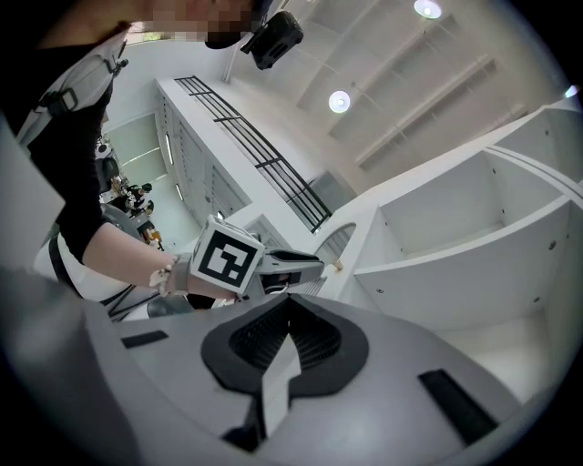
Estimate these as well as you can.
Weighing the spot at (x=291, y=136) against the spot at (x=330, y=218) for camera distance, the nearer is the spot at (x=330, y=218).
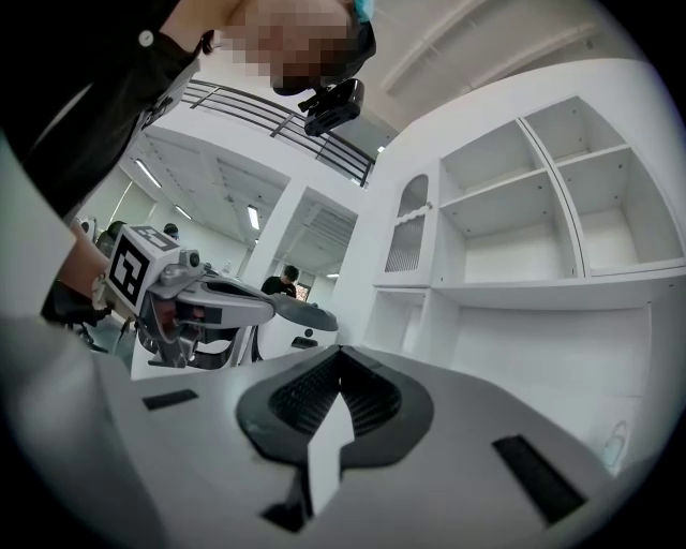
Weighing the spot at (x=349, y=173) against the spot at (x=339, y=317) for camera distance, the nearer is the spot at (x=339, y=317).
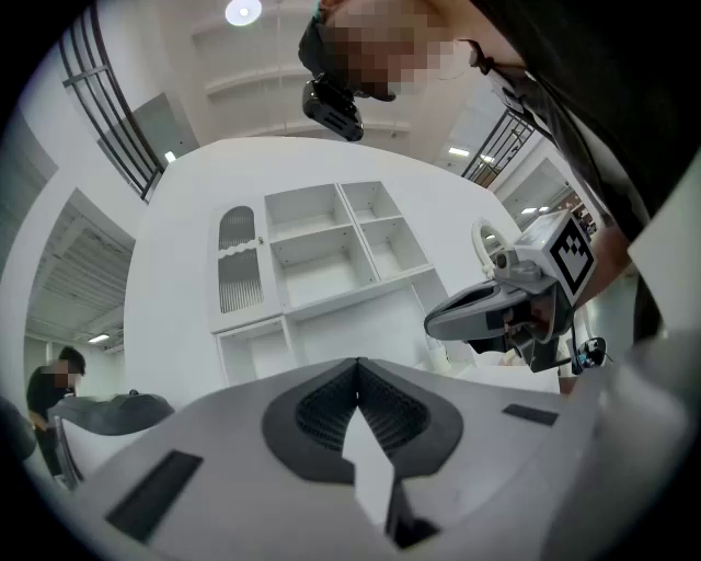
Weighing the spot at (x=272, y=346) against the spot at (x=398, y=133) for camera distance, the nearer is the spot at (x=272, y=346).
